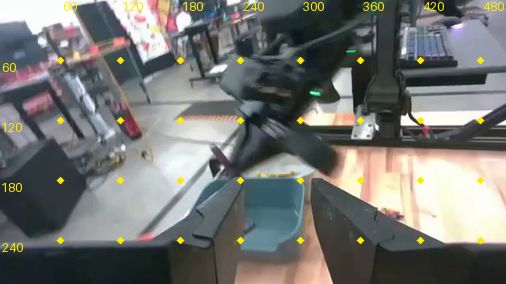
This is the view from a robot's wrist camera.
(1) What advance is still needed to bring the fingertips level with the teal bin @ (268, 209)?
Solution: 14.0 inches
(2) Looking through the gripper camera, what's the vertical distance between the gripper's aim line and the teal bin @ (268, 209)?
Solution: Down: 9.9 inches
